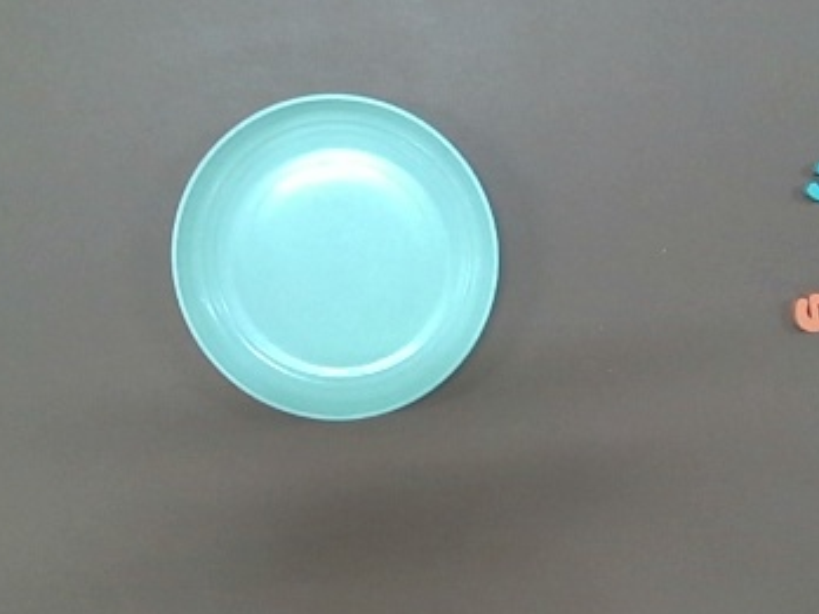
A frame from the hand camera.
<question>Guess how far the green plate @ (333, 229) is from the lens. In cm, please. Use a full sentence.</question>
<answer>The camera sees the green plate @ (333, 229) at a depth of 57 cm.</answer>
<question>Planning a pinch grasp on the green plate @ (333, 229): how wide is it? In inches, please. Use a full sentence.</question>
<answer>Side to side, the width of the green plate @ (333, 229) is about 8 in.</answer>
